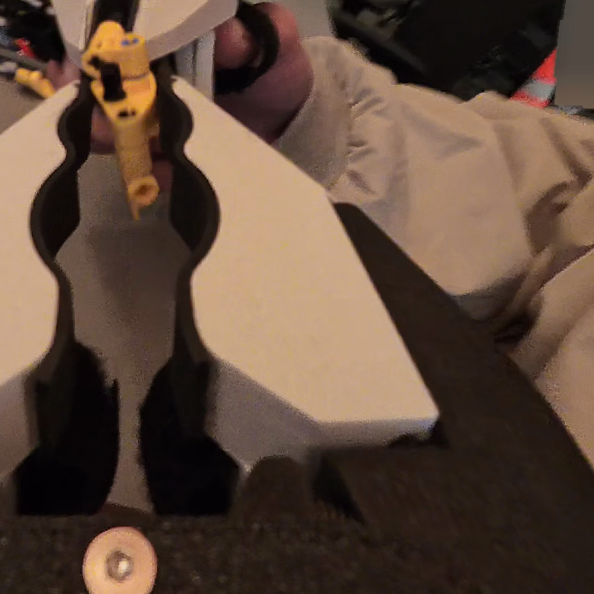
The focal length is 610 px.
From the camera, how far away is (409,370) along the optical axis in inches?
3.15

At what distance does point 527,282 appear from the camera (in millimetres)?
388

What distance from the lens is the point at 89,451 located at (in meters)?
0.230

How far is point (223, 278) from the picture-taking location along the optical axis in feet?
0.276
